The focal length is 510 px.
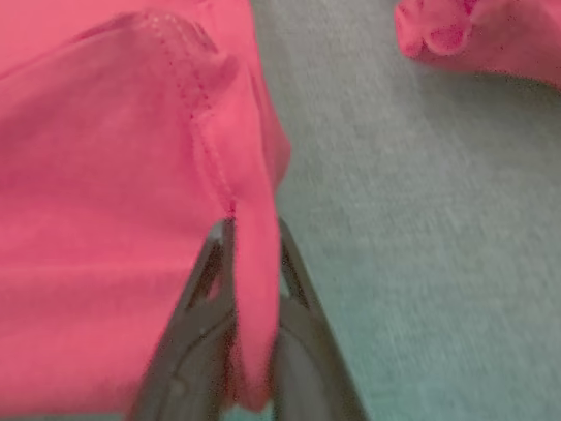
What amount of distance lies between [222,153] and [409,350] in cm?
7.5

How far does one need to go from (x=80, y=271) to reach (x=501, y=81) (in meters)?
0.165

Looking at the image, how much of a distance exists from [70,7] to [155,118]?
0.080m

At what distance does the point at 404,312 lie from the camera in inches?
5.92

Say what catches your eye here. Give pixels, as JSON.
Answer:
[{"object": "hem", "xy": [246, 274]}]

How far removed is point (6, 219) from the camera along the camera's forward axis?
14.0 cm

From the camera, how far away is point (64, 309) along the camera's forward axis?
126 mm

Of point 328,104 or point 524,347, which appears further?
point 328,104

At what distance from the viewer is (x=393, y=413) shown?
5.44 inches

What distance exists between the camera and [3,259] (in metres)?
0.135

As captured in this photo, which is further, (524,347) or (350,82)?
(350,82)

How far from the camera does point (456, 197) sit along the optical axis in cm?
17.0

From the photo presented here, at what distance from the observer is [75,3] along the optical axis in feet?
0.619

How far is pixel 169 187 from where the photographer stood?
141mm

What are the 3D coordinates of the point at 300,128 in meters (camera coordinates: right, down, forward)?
(0.007, -0.028, 0.176)

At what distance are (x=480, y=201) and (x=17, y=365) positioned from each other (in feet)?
0.472

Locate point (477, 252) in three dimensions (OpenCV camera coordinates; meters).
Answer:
(0.060, 0.013, 0.161)
